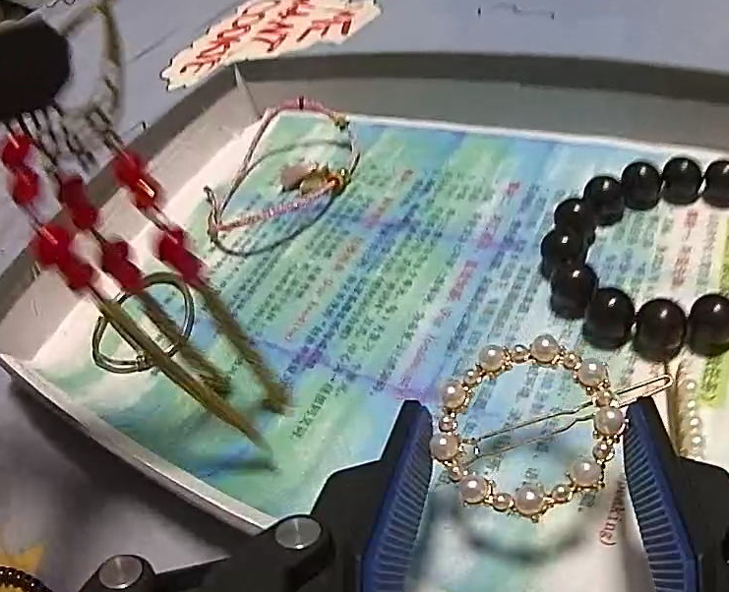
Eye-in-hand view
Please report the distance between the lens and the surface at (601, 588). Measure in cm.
~11.5 cm.
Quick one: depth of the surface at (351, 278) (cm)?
~20.9 cm.
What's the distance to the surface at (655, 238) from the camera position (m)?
~0.177 m.
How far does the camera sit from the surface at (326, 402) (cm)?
~17.6 cm.
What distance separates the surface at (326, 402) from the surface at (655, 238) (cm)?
~11.5 cm.
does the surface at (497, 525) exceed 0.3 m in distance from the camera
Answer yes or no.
No.
